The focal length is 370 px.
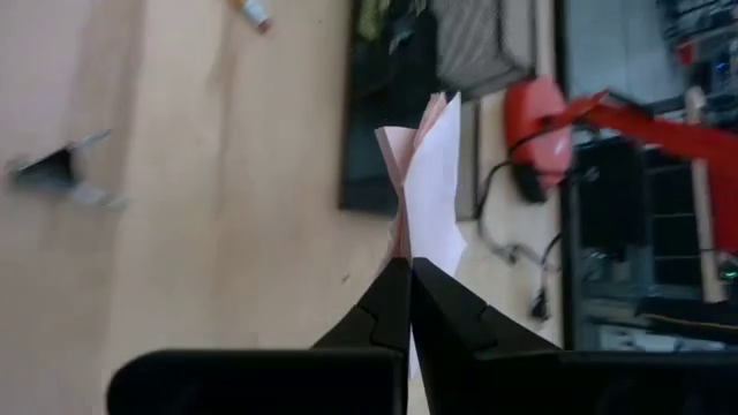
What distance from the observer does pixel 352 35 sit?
29.4 centimetres

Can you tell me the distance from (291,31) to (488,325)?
0.808ft

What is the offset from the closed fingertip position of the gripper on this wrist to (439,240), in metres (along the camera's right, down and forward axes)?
(0.014, -0.008, 0.022)

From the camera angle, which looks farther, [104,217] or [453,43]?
[453,43]

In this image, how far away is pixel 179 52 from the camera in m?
0.201

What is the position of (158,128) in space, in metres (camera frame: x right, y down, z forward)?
(-0.109, -0.042, 0.193)

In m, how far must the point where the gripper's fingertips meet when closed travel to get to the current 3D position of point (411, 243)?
0.011

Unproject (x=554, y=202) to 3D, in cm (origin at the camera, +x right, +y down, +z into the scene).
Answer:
(28.8, -1.1, 58.3)

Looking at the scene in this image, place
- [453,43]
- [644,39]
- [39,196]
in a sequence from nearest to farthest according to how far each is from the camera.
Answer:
[39,196], [453,43], [644,39]

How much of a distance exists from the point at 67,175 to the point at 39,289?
50mm

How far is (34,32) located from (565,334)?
0.648 m

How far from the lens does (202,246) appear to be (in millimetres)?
206

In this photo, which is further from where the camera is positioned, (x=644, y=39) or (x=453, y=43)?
(x=644, y=39)

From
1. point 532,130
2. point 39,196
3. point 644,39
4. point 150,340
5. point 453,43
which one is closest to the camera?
point 39,196

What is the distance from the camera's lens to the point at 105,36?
0.177 m

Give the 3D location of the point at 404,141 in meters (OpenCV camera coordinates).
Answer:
(0.011, -0.022, 0.123)

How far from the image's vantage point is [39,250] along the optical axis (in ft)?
0.517

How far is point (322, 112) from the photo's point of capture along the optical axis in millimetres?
270

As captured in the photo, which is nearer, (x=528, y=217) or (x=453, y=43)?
(x=453, y=43)

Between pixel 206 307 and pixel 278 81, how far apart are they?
0.481 feet

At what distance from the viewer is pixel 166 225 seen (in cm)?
19.4

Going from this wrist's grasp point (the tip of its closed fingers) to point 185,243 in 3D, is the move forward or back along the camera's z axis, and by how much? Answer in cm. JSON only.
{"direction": "forward", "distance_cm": 9.0}

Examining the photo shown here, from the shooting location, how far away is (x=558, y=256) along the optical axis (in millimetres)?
568

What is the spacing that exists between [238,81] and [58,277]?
13.6 cm

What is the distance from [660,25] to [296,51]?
448.3 cm

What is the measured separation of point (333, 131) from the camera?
277 mm

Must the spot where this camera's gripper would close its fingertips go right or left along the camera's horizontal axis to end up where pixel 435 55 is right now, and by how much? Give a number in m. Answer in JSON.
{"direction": "right", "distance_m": 0.044}
